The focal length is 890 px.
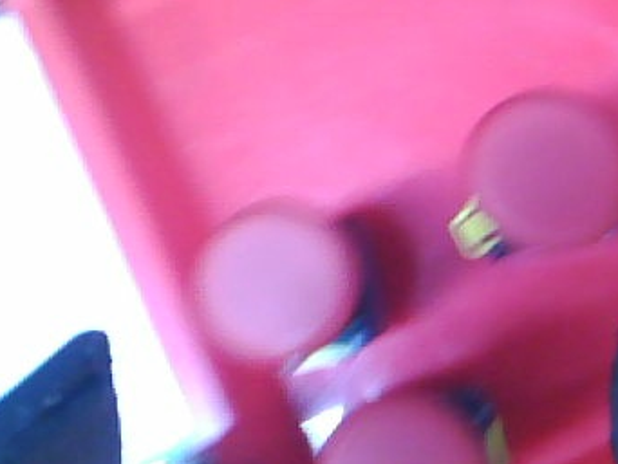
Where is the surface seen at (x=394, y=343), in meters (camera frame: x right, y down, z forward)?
(0.027, 0.034, 0.278)

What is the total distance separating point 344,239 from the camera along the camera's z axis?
0.682 feet

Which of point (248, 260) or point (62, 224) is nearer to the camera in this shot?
point (248, 260)

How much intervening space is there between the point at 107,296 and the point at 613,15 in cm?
18.7

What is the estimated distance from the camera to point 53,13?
28.1 centimetres

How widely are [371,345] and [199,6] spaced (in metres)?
0.128

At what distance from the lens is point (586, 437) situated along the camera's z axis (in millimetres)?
264

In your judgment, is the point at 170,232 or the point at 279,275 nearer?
the point at 279,275

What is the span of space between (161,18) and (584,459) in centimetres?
19.5

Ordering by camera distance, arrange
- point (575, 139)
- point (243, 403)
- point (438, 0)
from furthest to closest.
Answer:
point (438, 0)
point (243, 403)
point (575, 139)

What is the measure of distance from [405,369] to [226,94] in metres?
0.107

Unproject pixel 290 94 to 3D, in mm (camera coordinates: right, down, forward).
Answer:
(-6, -45, 292)

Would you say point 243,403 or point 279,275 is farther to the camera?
point 243,403

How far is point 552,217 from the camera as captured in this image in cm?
19.7

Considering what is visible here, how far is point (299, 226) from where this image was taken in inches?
8.17

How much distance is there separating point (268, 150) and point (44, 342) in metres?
0.097

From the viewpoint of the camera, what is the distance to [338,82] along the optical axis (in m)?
0.289

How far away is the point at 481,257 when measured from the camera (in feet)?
0.900

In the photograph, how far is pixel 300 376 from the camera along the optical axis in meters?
0.283

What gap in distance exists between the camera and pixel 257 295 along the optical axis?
0.209 metres

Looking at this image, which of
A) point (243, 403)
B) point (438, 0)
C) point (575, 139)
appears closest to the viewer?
point (575, 139)

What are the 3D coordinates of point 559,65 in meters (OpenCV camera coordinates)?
(0.079, -0.052, 0.275)

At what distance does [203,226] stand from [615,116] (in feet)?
0.442
